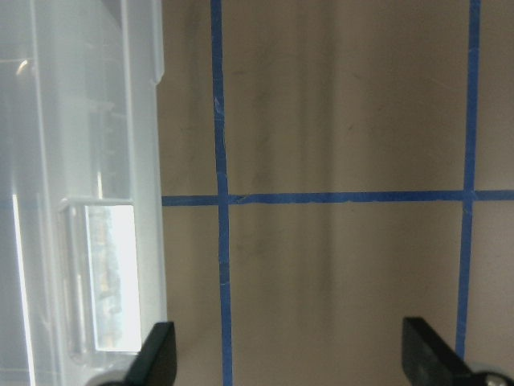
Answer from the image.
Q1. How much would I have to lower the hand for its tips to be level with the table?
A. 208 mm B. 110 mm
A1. A. 208 mm

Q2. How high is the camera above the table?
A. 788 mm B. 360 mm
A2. B. 360 mm

